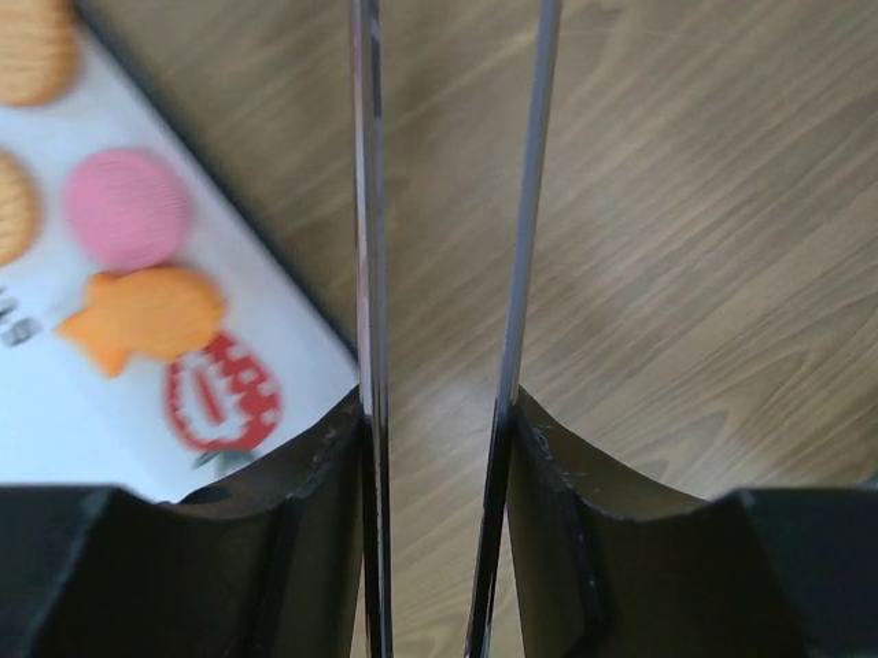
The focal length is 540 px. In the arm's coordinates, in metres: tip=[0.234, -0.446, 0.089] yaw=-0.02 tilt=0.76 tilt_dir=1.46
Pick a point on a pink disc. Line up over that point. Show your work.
Pink disc: at (126, 202)
Where the gripper would land: (422, 351)
Error right in the image ≈ -0.109 m
Error up in the image ≈ 0.061 m
Image right, in the arm's axes = (cos(yaw), sin(yaw)) = (cos(-0.02), sin(-0.02)) = (1.000, -0.020)
Image up, in the arm's axes = (-sin(yaw), cos(yaw)) = (0.020, 1.000)
Move = error right * image right + error up * image up = -0.109 * (1.000, -0.020) + 0.061 * (0.020, 1.000) = (-0.108, 0.063) m
Goal = tip + move = (0.234, -0.446) + (-0.108, 0.063) = (0.126, -0.383) m
Distance to move = sqrt((-0.108)^2 + 0.063^2) = 0.125 m
Already lined up (within 0.02 m)? 0.125 >= 0.02, so no
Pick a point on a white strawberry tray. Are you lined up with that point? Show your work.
White strawberry tray: at (157, 431)
Where the gripper would land: (422, 351)
Error right in the image ≈ -0.110 m
Error up in the image ≈ -0.030 m
Image right, in the arm's axes = (cos(yaw), sin(yaw)) = (cos(-0.02), sin(-0.02)) = (1.000, -0.020)
Image up, in the arm's axes = (-sin(yaw), cos(yaw)) = (0.020, 1.000)
Move = error right * image right + error up * image up = -0.110 * (1.000, -0.020) + (-0.030) * (0.020, 1.000) = (-0.111, -0.028) m
Goal = tip + move = (0.234, -0.446) + (-0.111, -0.028) = (0.123, -0.474) m
Distance to move = sqrt((-0.111)^2 + (-0.028)^2) = 0.114 m
Lined up (within 0.02 m)? 0.114 >= 0.02, so no
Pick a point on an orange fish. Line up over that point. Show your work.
Orange fish: at (162, 314)
Where the gripper would land: (422, 351)
Error right in the image ≈ -0.096 m
Error up in the image ≈ 0.019 m
Image right, in the arm's axes = (cos(yaw), sin(yaw)) = (cos(-0.02), sin(-0.02)) = (1.000, -0.020)
Image up, in the arm's axes = (-sin(yaw), cos(yaw)) = (0.020, 1.000)
Move = error right * image right + error up * image up = -0.096 * (1.000, -0.020) + 0.019 * (0.020, 1.000) = (-0.096, 0.021) m
Goal = tip + move = (0.234, -0.446) + (-0.096, 0.021) = (0.138, -0.425) m
Distance to move = sqrt((-0.096)^2 + 0.021^2) = 0.098 m
Already lined up (within 0.02 m)? 0.098 >= 0.02, so no
